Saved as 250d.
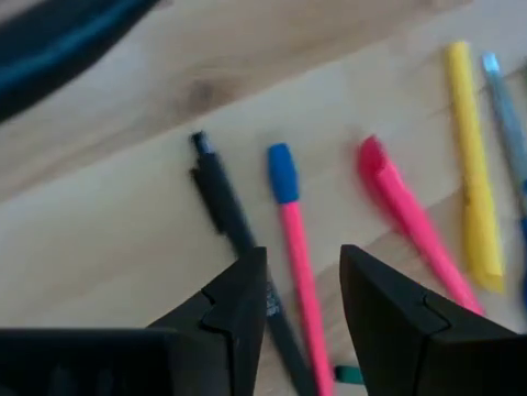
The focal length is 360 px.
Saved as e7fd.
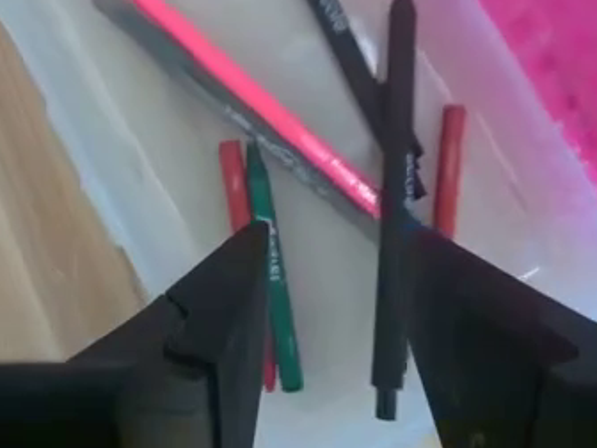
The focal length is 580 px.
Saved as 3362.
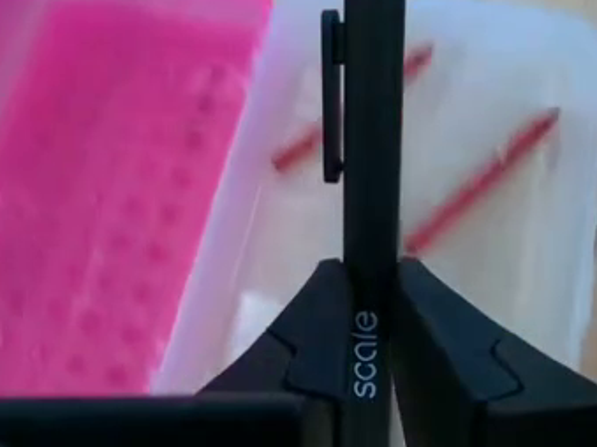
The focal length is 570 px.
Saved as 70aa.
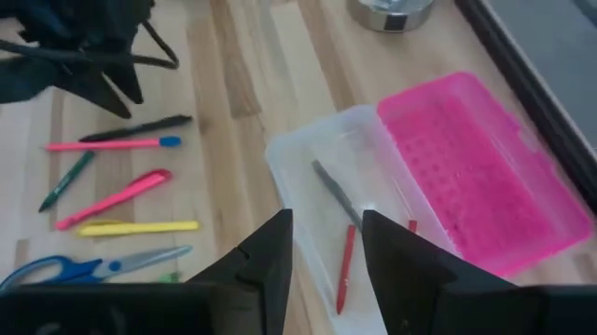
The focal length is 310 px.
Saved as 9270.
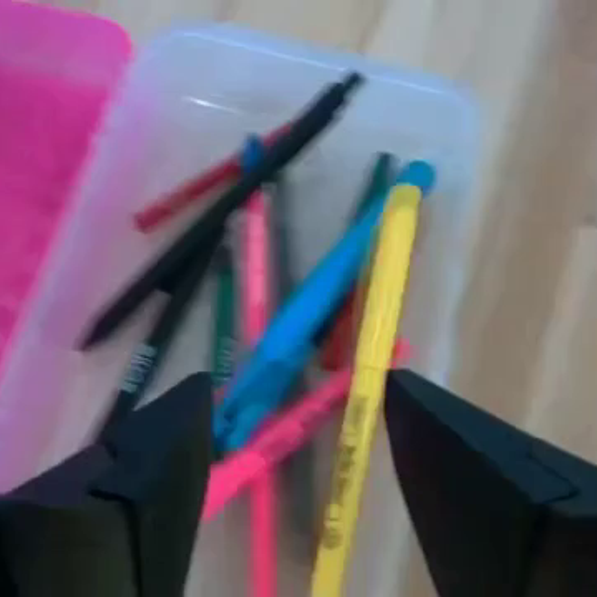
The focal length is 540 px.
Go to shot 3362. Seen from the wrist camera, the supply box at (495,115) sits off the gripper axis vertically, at 2 millimetres up.
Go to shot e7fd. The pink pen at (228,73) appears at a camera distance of 204 millimetres.
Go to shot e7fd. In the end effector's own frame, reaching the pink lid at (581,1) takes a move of 104 millimetres to the right, 31 millimetres up and 129 millimetres forward.
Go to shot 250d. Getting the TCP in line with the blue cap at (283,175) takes 6 millimetres to the left and 14 millimetres up.
